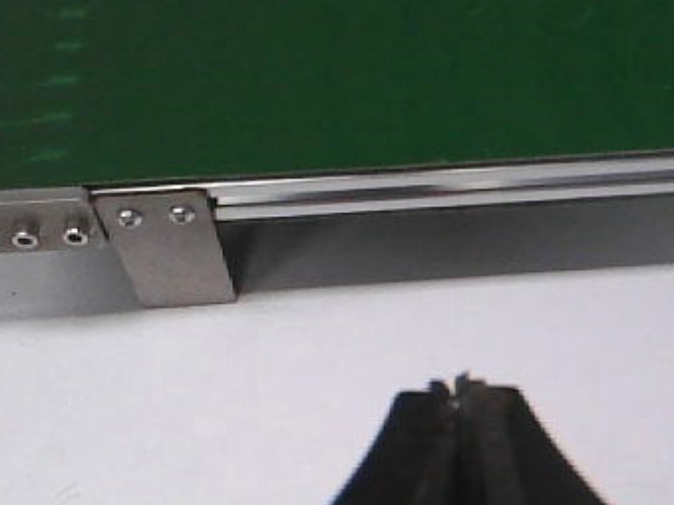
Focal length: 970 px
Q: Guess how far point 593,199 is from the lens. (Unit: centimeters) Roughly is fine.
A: 32 centimeters
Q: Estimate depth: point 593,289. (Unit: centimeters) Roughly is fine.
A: 36 centimeters
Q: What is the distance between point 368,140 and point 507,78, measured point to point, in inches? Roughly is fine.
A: 2 inches
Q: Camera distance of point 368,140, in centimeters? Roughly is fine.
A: 31 centimeters
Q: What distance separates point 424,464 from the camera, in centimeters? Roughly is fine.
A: 10 centimeters
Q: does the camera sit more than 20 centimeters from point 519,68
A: yes
